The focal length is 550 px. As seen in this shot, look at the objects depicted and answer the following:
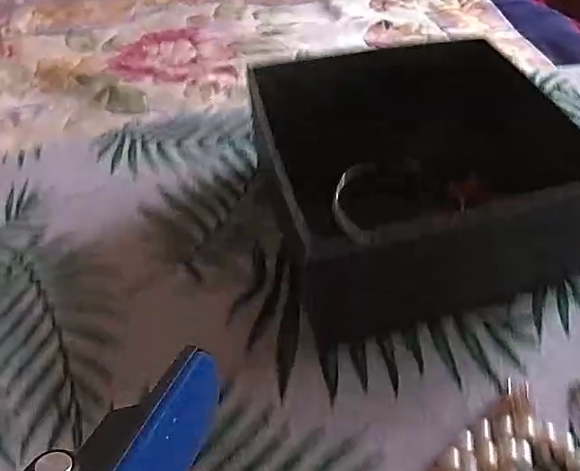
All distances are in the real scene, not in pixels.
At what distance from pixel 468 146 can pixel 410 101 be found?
0.038 m

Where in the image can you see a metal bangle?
(361,196)

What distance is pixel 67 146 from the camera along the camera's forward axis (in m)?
0.317

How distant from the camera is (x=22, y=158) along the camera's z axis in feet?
1.026

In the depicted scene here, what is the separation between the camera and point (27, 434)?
0.188 meters

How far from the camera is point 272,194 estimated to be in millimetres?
254

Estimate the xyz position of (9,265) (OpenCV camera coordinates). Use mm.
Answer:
(-142, 16, 251)

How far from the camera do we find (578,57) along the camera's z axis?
0.933 meters

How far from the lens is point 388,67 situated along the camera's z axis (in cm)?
26.3

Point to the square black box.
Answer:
(433, 173)

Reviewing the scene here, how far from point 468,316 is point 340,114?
0.123 m

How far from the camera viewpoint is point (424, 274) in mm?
185

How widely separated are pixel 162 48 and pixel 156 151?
0.831 meters

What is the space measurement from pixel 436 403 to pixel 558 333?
6.0cm

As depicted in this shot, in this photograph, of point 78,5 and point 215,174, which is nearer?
point 215,174

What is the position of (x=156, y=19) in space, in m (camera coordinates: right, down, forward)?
(-0.319, -0.473, 1.161)

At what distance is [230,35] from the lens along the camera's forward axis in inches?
42.73

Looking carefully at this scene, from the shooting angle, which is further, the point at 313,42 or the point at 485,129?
the point at 313,42

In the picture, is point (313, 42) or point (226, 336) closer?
point (226, 336)
